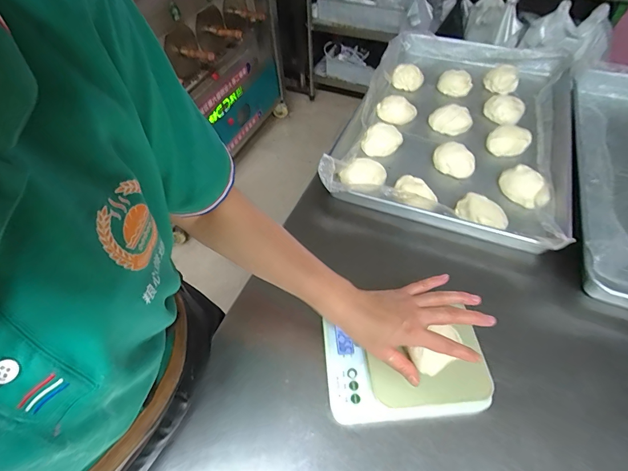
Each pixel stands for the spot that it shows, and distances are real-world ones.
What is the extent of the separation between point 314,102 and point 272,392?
2.390 meters

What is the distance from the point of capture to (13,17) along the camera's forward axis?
0.510ft

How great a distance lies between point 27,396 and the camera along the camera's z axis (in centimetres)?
17.4

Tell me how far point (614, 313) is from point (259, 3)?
192.6cm

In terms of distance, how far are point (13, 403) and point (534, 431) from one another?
1.647 ft

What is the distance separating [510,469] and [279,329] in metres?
0.342

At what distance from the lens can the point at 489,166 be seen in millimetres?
677

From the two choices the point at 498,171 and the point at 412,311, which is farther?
the point at 498,171

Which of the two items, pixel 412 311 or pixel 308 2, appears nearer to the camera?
pixel 412 311

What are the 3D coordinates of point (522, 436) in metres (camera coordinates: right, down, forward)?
(0.245, 0.236, 0.411)

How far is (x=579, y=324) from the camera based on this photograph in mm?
527

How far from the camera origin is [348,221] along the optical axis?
2.137 feet

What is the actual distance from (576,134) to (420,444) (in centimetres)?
72.4

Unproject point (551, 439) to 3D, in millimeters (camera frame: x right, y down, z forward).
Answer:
(282, 242, 414)

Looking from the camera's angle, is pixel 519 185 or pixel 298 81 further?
pixel 298 81

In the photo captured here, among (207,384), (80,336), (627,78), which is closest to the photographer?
(80,336)

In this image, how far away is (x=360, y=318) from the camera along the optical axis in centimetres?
38.9

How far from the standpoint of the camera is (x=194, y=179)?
0.311 meters

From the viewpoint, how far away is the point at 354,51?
2200mm

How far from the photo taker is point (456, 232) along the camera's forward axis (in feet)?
1.907

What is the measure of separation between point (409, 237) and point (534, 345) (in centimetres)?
24.4

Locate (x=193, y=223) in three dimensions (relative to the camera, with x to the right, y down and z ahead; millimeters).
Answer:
(-142, -14, 411)

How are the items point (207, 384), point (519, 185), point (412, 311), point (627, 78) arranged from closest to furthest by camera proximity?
1. point (412, 311)
2. point (207, 384)
3. point (519, 185)
4. point (627, 78)
